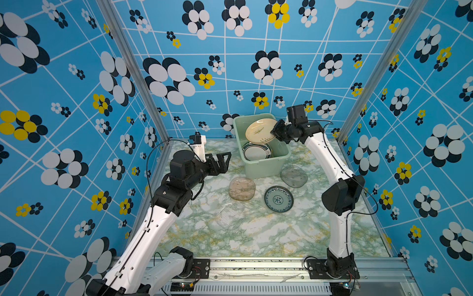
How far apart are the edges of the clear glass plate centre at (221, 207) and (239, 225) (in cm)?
12.4
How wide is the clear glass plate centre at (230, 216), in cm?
12.4
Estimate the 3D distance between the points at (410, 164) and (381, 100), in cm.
34.2
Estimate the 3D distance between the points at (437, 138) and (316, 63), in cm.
56.7
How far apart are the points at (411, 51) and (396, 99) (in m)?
0.186
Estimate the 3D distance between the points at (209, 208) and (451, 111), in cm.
100.6
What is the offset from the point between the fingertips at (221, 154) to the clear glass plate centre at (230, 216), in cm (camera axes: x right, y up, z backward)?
2.4, -30.4, -20.3
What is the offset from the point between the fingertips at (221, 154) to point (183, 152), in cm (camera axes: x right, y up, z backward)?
-8.7, 0.5, 17.7
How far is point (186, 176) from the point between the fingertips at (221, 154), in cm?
20.5
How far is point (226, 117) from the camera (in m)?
1.141
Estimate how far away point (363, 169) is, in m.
1.025
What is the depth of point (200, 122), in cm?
116.6
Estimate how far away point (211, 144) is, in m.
1.208
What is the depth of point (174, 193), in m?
0.488
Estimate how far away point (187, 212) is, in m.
0.915
